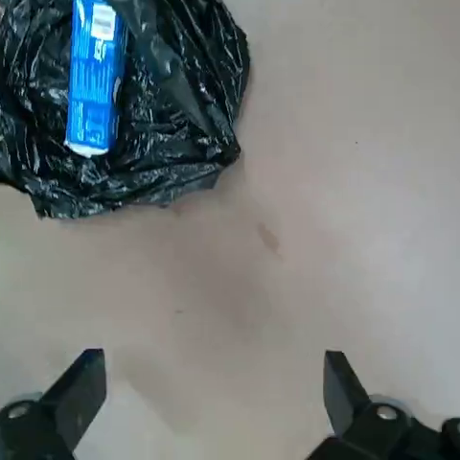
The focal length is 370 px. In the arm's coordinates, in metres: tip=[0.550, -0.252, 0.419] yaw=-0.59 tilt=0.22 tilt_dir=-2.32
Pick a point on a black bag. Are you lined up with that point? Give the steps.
Black bag: pixel (156, 143)
Spot straight below the gripper: (245, 173)
Error right in the picture ≈ -0.127 m
Error up in the picture ≈ 0.046 m
Picture right, in the arm's axes = (cos(yaw), sin(yaw)) = (cos(-0.59), sin(-0.59)) = (0.831, -0.556)
Picture up, in the arm's axes = (-sin(yaw), cos(yaw)) = (0.556, 0.831)
Move = error right × picture right + error up × picture up = -0.127 × (0.831, -0.556) + 0.046 × (0.556, 0.831) = (-0.080, 0.109) m
Target = tip + move = (0.550, -0.252) + (-0.080, 0.109) = (0.470, -0.143) m
Distance to move = √((-0.080)² + 0.109²) = 0.135 m
Lined up (within 0.02 m)? 0.135 ≥ 0.02, so no
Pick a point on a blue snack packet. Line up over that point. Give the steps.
Blue snack packet: pixel (99, 31)
Spot straight below the gripper: (245, 173)
Error right in the picture ≈ -0.174 m
Error up in the picture ≈ 0.182 m
Picture right, in the arm's axes = (cos(yaw), sin(yaw)) = (cos(-0.59), sin(-0.59)) = (0.831, -0.556)
Picture up, in the arm's axes = (-sin(yaw), cos(yaw)) = (0.556, 0.831)
Move = error right × picture right + error up × picture up = -0.174 × (0.831, -0.556) + 0.182 × (0.556, 0.831) = (-0.043, 0.248) m
Target = tip + move = (0.550, -0.252) + (-0.043, 0.248) = (0.507, -0.004) m
Distance to move = √((-0.043)² + 0.248²) = 0.252 m
Already lined up (within 0.02 m)? 0.252 ≥ 0.02, so no
